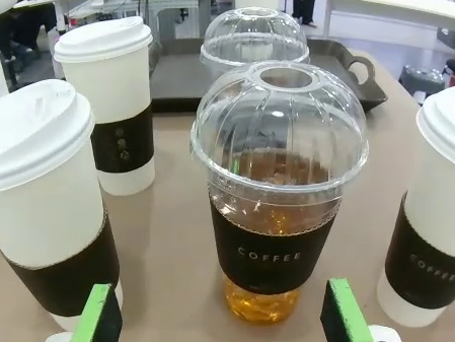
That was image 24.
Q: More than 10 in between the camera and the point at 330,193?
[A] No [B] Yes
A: [A] No
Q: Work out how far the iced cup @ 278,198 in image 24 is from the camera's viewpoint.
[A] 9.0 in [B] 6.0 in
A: [B] 6.0 in
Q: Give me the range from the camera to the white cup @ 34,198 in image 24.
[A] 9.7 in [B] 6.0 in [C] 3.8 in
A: [B] 6.0 in
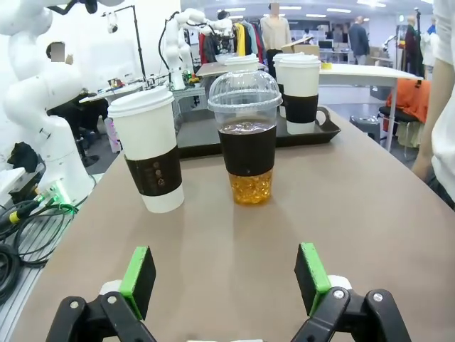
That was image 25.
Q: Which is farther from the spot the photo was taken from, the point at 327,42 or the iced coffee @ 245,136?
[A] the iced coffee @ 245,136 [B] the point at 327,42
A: [B] the point at 327,42
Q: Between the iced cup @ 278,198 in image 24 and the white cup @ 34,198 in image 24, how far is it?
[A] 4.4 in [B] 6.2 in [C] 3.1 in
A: [A] 4.4 in
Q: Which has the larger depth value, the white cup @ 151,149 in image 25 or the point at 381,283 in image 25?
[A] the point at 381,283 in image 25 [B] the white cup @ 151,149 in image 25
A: [B] the white cup @ 151,149 in image 25
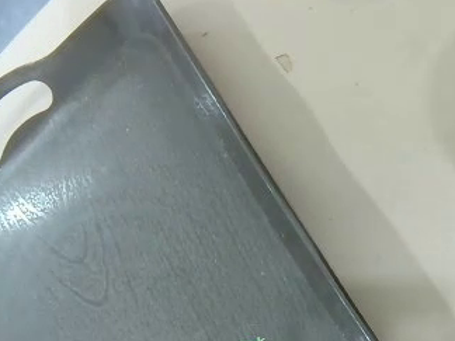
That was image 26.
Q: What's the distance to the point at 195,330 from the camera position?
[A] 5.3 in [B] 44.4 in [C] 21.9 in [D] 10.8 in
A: [D] 10.8 in
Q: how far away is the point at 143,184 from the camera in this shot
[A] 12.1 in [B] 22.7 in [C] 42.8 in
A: [A] 12.1 in
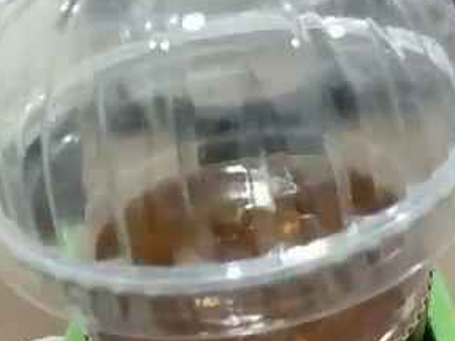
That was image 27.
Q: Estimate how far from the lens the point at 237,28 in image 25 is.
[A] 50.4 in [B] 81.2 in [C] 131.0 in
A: [C] 131.0 in
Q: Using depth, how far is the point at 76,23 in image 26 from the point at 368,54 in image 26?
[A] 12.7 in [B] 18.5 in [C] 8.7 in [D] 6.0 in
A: [C] 8.7 in
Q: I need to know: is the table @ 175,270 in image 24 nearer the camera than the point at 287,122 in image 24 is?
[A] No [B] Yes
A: [A] No
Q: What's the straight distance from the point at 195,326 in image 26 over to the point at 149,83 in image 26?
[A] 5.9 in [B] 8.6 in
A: [A] 5.9 in
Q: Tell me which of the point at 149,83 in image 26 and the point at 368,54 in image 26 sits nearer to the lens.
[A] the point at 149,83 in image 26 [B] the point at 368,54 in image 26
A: [B] the point at 368,54 in image 26
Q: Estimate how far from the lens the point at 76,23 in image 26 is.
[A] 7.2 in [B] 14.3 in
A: [B] 14.3 in
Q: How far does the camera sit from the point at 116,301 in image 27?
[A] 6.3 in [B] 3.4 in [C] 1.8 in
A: [B] 3.4 in
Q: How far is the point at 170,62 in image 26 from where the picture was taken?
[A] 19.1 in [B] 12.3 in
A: [B] 12.3 in
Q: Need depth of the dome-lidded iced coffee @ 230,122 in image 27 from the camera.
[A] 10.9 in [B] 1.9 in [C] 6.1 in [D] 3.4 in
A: [D] 3.4 in
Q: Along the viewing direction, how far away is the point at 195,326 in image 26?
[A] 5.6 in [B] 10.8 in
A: [B] 10.8 in
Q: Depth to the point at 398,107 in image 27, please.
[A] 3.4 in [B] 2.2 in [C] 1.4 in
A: [A] 3.4 in
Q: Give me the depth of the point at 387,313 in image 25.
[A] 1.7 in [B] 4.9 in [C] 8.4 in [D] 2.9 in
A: [D] 2.9 in
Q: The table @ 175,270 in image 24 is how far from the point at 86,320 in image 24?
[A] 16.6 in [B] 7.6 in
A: [B] 7.6 in
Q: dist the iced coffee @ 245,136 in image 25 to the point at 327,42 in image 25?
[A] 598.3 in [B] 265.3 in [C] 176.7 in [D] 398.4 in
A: [B] 265.3 in
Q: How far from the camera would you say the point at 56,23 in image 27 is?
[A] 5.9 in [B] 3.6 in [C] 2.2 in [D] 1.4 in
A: [B] 3.6 in
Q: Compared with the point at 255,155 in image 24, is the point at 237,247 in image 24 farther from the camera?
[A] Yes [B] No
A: [A] Yes
